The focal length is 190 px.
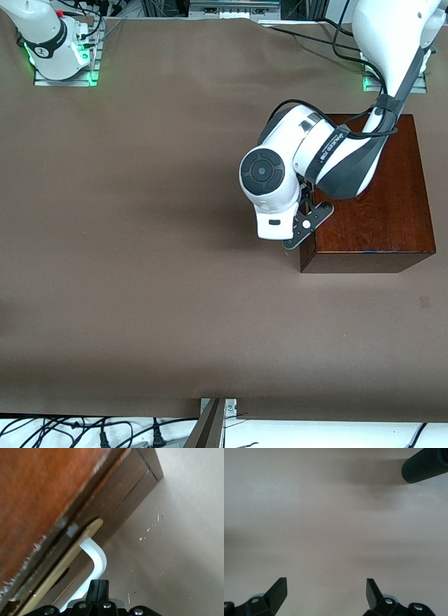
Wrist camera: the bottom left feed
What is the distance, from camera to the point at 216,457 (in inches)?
10.05

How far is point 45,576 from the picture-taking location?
6.13 inches

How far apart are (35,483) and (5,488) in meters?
0.02

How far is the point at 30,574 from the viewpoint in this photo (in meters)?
0.13

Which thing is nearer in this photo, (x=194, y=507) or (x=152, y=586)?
(x=194, y=507)

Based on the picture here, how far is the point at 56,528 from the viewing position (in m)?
0.11

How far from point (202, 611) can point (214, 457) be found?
0.737 ft

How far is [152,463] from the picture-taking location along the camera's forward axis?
0.17 meters

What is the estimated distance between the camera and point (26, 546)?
0.370ft

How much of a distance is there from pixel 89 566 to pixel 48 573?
0.18m

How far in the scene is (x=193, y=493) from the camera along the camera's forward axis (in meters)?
0.27

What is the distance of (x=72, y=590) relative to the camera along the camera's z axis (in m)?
0.35

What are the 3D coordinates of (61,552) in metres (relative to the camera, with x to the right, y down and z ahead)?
(-0.038, 0.015, 0.144)

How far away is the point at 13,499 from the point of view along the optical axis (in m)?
0.11

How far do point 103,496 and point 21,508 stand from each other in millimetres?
50

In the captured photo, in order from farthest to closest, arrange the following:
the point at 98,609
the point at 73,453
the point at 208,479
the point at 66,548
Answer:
the point at 208,479 → the point at 66,548 → the point at 98,609 → the point at 73,453

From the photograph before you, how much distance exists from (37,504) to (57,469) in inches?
0.92

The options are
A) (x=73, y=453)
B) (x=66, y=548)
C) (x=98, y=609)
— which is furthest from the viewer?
(x=66, y=548)

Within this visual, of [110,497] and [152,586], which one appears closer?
[110,497]

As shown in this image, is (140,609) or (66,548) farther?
(66,548)

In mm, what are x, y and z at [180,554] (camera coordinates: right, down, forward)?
(103, 33, 288)

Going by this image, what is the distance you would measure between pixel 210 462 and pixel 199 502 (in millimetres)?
57

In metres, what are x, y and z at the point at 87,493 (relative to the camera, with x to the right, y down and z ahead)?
(-0.013, -0.021, 0.105)
